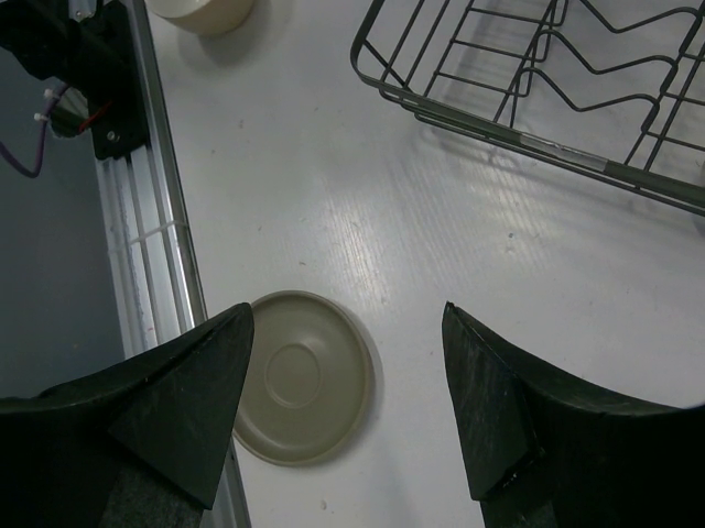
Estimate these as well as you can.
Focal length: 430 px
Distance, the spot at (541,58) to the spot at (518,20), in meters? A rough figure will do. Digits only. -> 0.04
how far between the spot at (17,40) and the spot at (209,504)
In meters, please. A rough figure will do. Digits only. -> 0.47
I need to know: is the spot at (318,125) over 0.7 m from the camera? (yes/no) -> No.
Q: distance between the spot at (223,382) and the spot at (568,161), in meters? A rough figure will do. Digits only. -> 0.20
